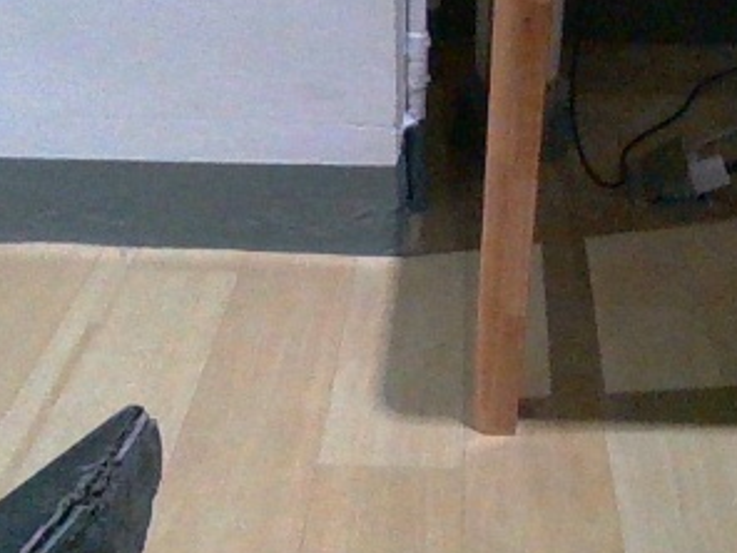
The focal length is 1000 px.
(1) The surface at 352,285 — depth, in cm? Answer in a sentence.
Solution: The range from the camera to the surface at 352,285 is 105.1 cm.
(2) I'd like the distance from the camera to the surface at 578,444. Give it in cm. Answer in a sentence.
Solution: In camera coordinates, the surface at 578,444 has a depth of 84.7 cm.
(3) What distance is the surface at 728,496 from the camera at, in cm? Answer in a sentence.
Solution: The surface at 728,496 sits 78.7 cm from the camera.
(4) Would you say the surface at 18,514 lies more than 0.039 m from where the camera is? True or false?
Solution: true
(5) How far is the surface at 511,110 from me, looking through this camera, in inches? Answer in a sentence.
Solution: Looking through the camera, the surface at 511,110 is about 27.2 in away.
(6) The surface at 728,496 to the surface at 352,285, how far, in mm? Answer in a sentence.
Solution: The distance of the surface at 728,496 from the surface at 352,285 is about 439 mm.
